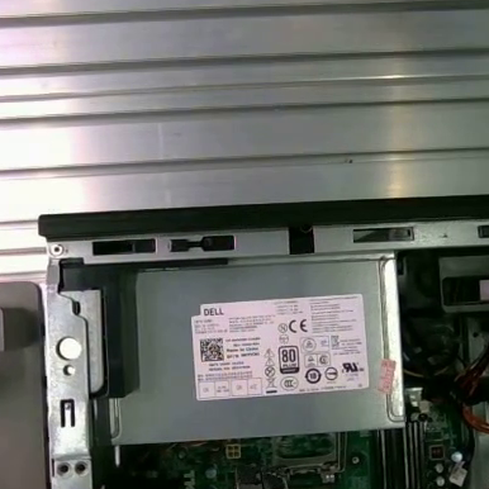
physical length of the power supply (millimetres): 150
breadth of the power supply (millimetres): 90
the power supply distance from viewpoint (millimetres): 222
